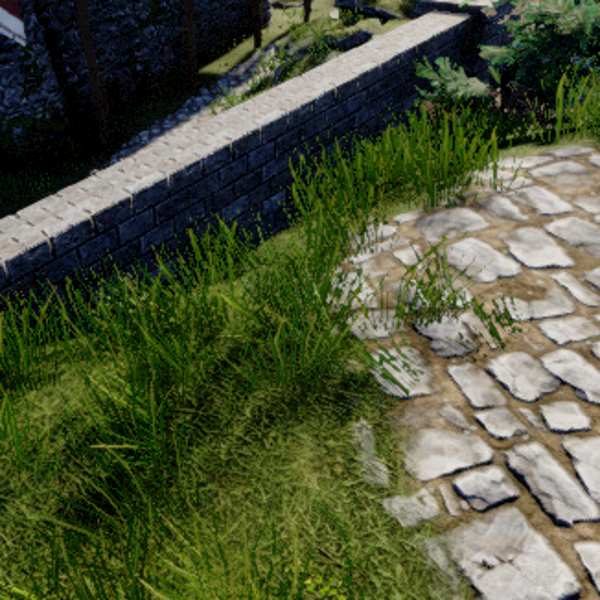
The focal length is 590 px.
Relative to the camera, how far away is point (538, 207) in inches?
162

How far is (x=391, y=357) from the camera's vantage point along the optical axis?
2687 millimetres

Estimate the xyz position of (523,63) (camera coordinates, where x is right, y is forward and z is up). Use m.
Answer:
(1.93, 5.95, 2.11)

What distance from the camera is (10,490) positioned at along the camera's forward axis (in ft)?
7.46

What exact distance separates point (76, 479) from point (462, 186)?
310 cm

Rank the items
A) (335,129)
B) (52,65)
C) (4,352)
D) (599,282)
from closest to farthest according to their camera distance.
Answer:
(4,352) → (599,282) → (335,129) → (52,65)

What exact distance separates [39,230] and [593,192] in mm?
3684

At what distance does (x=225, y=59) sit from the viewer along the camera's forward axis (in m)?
20.3

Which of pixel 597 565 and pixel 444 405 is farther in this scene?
pixel 444 405

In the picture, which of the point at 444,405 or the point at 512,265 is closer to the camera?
the point at 444,405

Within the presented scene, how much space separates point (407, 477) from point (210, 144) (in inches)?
137

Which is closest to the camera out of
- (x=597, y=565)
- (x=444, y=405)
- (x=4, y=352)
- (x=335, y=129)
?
(x=597, y=565)

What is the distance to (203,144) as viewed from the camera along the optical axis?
500cm

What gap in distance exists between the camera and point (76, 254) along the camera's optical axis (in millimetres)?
4100

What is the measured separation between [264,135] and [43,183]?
34.4 ft

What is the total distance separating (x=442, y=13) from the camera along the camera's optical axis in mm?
7841

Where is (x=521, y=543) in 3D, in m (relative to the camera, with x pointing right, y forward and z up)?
(0.76, 2.24, -0.88)

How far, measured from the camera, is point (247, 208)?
5.60 meters

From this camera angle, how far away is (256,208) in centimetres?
572

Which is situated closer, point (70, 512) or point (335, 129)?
point (70, 512)

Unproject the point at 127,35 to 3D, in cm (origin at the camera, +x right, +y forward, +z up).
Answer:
(-519, 1726, 780)

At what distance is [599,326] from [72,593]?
2725 millimetres

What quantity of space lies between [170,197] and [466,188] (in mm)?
2166
